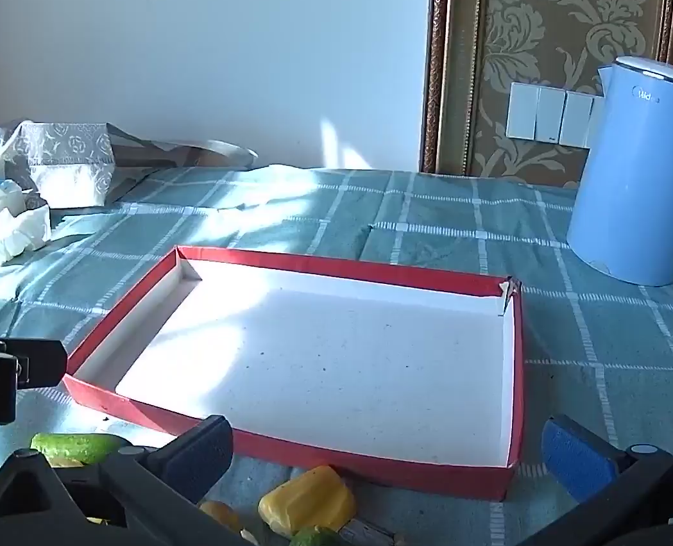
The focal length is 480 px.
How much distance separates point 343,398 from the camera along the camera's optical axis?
1.065 feet

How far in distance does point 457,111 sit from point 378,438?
55.2 cm

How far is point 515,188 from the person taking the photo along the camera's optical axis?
0.632 m

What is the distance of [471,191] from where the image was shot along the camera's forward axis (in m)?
0.637

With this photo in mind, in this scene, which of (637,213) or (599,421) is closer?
(599,421)

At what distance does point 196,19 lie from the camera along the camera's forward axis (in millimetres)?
750

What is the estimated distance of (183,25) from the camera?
0.759 meters

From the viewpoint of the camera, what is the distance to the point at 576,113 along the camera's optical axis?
2.131ft

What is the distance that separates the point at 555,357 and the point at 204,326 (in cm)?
29.0

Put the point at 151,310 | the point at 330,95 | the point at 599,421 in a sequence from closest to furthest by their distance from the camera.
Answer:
the point at 599,421 < the point at 151,310 < the point at 330,95

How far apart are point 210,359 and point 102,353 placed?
0.300ft

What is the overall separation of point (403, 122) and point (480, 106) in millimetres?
139

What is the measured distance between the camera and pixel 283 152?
0.864 meters

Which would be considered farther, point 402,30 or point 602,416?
point 402,30

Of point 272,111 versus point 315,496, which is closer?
point 315,496

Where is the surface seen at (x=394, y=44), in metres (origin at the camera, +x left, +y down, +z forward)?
(-0.085, -0.368, 0.705)

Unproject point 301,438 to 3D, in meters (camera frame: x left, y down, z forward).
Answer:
(0.024, 0.105, 0.296)

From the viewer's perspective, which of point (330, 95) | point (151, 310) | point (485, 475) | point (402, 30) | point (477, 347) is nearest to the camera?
point (485, 475)

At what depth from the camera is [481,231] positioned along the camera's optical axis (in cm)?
53.1

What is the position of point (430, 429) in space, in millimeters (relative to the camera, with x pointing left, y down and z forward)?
(-60, 102, 298)

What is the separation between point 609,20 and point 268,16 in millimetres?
547

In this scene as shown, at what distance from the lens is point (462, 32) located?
0.624 m

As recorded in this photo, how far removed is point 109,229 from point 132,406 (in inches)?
13.67
